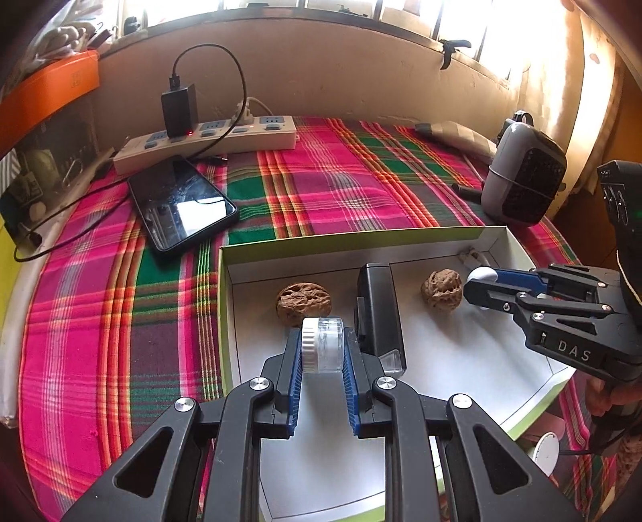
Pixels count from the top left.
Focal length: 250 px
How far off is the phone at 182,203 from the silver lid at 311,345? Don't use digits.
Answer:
seventeen centimetres
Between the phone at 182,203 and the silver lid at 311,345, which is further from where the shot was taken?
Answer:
the phone
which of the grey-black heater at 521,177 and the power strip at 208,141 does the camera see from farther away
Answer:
the power strip
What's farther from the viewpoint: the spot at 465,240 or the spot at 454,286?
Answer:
the spot at 465,240
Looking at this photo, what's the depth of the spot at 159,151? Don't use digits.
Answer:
twenty-three centimetres
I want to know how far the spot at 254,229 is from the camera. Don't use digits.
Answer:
nineteen centimetres
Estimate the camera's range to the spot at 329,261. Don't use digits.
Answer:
sixteen centimetres
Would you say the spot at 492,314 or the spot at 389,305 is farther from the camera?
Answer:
the spot at 492,314
